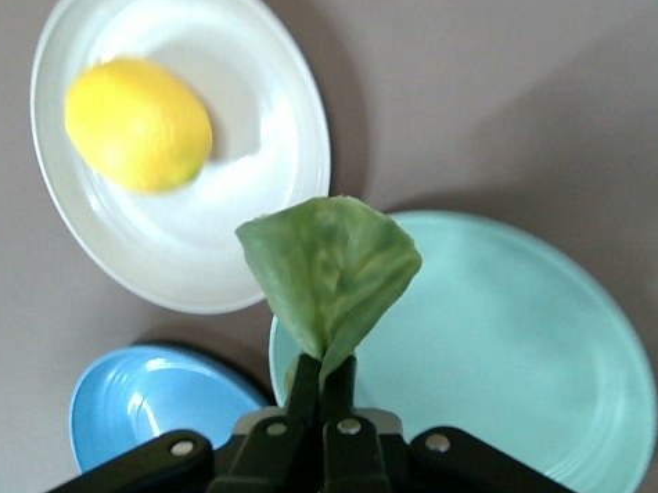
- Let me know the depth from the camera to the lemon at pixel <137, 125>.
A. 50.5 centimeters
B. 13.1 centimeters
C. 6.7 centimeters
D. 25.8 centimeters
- D
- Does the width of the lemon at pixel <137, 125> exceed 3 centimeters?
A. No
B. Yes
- B
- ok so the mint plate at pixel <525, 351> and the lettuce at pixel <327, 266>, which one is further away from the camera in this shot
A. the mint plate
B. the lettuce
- A
